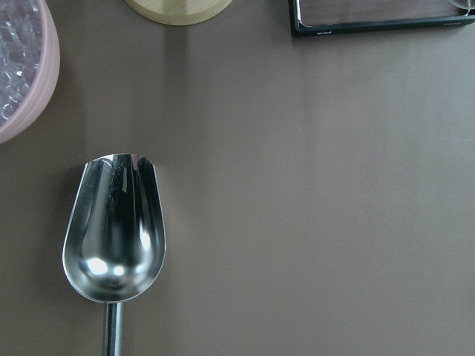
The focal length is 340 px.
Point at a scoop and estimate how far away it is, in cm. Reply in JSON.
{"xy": [114, 242], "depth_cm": 34.6}
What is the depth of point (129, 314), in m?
0.370
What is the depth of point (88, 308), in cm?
36.7
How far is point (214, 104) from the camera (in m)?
0.376
